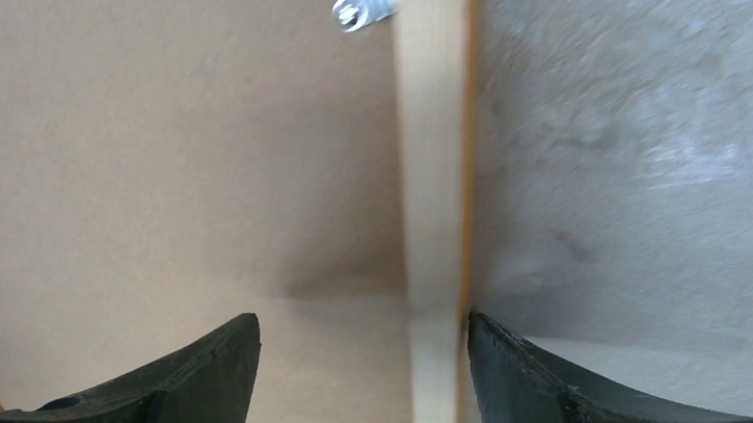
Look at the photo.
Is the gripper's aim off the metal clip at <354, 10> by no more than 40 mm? nope
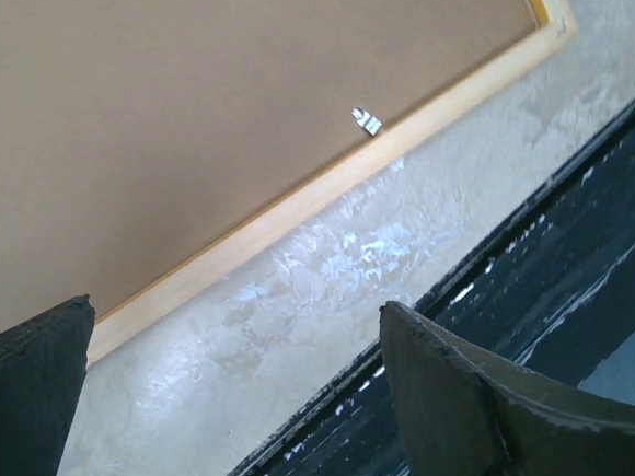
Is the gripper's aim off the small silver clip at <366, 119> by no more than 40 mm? nope
